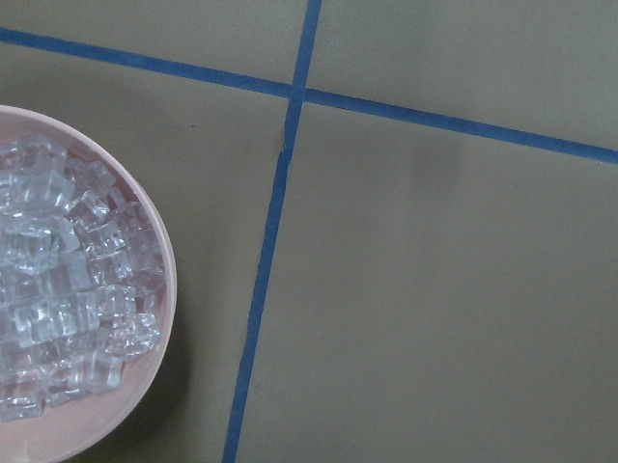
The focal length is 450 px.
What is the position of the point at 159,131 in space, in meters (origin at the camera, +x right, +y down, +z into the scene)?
(-0.112, -0.073, 0.332)

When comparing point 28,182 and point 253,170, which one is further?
point 253,170

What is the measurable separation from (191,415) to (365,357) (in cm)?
14.2

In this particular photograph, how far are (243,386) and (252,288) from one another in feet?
0.252

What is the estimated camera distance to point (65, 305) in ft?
0.912

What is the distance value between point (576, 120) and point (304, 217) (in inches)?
8.82

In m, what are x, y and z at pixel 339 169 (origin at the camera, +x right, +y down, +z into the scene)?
(0.022, -0.046, 0.340)

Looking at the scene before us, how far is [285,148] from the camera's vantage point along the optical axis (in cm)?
33.7

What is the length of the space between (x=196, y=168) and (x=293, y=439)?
22.3 centimetres

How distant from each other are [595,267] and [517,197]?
0.086 meters

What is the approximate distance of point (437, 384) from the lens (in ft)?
1.158

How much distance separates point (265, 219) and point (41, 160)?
0.150 metres

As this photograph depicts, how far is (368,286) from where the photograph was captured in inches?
13.62

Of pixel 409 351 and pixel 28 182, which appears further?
pixel 409 351

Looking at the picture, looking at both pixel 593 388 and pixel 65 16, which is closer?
pixel 65 16

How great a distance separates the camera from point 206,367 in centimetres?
34.4

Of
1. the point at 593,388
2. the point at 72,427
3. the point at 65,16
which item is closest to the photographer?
the point at 72,427

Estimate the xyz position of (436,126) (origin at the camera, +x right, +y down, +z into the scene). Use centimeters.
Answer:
(9.7, -7.9, 34.1)

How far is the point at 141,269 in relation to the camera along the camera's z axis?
11.33 inches

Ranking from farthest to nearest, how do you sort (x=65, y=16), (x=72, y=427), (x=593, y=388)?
(x=593, y=388) > (x=65, y=16) > (x=72, y=427)

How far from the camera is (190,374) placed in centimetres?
34.4

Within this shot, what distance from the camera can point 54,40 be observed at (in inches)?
12.80

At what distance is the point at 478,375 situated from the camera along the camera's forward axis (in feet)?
1.161
